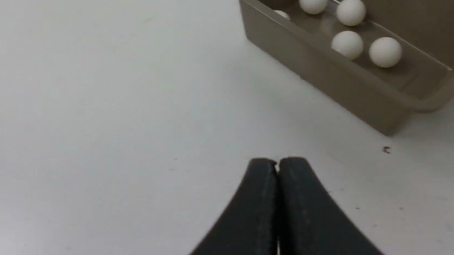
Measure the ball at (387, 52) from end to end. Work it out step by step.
Physical size: about 4.1 cm
Edge pixels: (368, 52), (401, 52)
Size in pixels = 401 - 368 = 33 px
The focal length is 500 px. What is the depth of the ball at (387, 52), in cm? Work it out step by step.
Depth = focal length * physical size / size in pixels = 500 * 4.1 / 33 = 62.1 cm
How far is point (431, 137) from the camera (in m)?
0.59
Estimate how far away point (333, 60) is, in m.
0.53
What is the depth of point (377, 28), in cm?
71.4
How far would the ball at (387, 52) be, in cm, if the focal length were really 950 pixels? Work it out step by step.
Depth = focal length * physical size / size in pixels = 950 * 4.1 / 33 = 118.0 cm
